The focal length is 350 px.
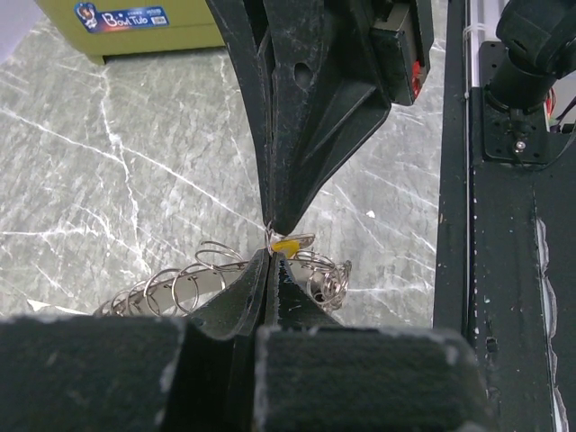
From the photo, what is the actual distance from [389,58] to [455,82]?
0.407 meters

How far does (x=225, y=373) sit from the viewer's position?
0.164 feet

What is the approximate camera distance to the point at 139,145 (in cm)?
47.6

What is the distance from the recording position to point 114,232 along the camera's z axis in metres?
0.419

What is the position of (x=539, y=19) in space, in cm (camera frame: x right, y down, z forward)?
(23.7, -18.7, 32.8)

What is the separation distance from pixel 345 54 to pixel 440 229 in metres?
0.298

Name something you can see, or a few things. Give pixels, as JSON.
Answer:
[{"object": "yellow key", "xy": [290, 243]}, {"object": "keyring", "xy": [180, 283]}]

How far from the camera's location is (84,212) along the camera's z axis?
0.436 m

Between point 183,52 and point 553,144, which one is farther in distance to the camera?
point 183,52

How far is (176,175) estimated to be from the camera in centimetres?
44.7

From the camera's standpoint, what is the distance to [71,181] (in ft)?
1.507

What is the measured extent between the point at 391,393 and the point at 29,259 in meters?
0.497

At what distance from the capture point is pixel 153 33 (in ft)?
1.624

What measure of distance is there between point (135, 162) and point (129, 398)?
48.0 cm

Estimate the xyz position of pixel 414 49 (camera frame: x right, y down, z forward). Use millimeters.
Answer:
(51, -67, 139)

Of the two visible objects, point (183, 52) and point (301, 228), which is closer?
point (301, 228)

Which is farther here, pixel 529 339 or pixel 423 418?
pixel 529 339

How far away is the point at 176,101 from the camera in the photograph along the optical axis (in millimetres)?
505
